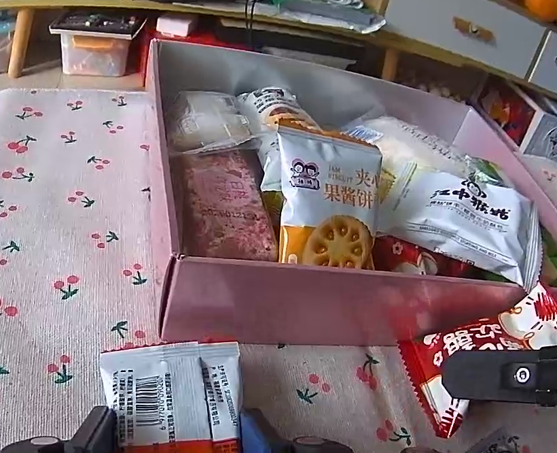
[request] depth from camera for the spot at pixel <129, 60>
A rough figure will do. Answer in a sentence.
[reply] The camera depth at the spot at pixel <129, 60> is 41 inches.
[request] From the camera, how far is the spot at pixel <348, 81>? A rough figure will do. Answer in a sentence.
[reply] Measured from the camera, the spot at pixel <348, 81> is 14 inches away.
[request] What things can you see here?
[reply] A pink box, assorted snack packets, a cherry-print cloth, gripper parts, a clear container and wooden furniture.
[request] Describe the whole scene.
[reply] An open pink box full of wrapped snacks sits on a pale cloth printed with red cherries. More snack packets lie outside the box, and dark gripper parts show along the bottom and right edges. Behind it are wooden furniture and a small clear container.
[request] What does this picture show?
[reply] It shows a pink box of packaged snacks on a cherry-patterned cloth, with a gripper near a packet in front of it.
